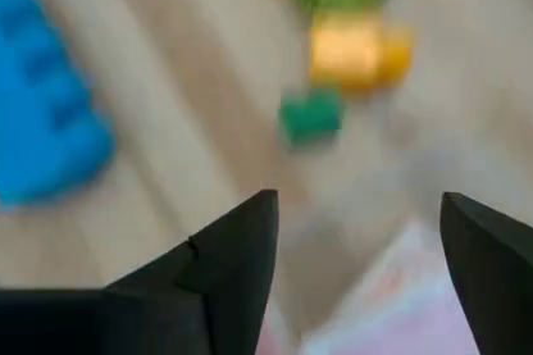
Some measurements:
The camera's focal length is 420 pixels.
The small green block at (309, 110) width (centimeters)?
Edge to edge, the small green block at (309, 110) spans 3.3 cm.
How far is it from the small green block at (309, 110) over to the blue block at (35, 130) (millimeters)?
The Euclidean distance from the small green block at (309, 110) to the blue block at (35, 130) measures 143 mm.
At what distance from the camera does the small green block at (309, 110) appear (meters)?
The camera sees the small green block at (309, 110) at a depth of 0.220 m.
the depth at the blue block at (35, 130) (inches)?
The distance between the lens and the blue block at (35, 130) is 8.4 in.
